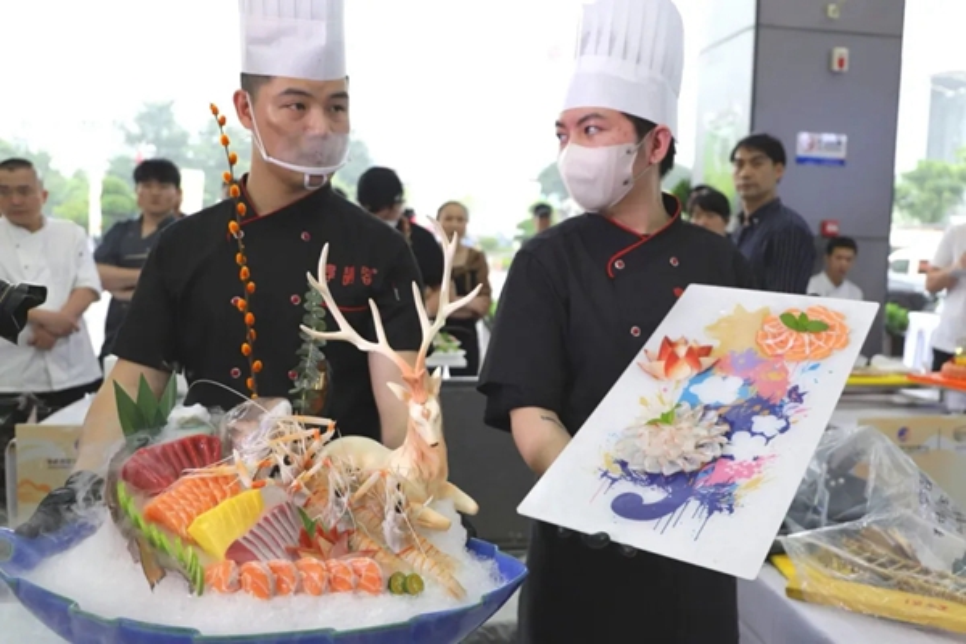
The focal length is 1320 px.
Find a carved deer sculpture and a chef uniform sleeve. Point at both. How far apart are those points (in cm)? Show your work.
Carved deer sculpture: pixel (416, 396), depth ≈ 181.4 cm
Chef uniform sleeve: pixel (525, 345), depth ≈ 235.3 cm
Offset in the image plane ≈ 17.8 cm
Depth offset = 235.3 - 181.4 = 53.9 cm
Straight-line distance = √(offset in the image plane² + depth offset²) = √(17.8² + 53.9²) = 56.8 cm
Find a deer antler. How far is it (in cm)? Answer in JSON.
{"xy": [443, 298], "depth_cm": 188.9}
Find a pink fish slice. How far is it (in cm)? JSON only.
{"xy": [269, 538], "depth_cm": 173.4}
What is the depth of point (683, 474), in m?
2.02
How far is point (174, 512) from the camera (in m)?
1.70
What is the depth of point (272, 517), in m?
1.74
